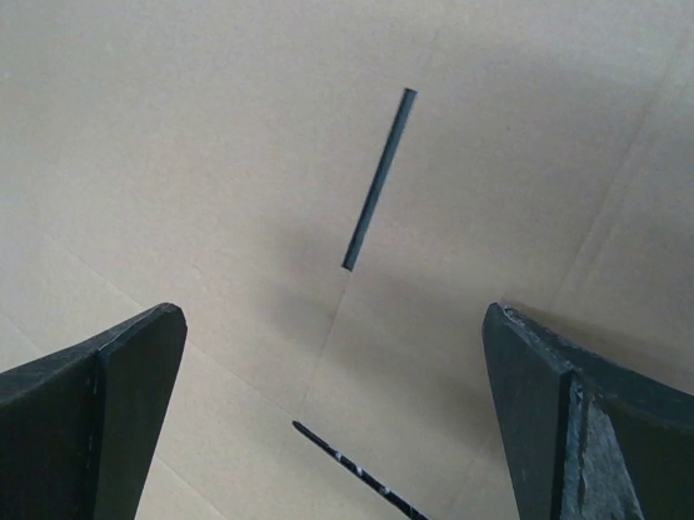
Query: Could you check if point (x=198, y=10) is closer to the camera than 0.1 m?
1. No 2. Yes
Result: 1.
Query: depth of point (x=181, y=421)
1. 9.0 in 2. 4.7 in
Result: 1.
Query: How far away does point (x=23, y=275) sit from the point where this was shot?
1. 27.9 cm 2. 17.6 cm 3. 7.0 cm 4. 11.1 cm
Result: 1.
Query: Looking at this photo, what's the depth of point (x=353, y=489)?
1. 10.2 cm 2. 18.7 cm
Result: 2.
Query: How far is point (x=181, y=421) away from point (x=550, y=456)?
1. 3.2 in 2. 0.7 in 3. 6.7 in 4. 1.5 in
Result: 3.
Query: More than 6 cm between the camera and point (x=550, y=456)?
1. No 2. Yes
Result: 2.
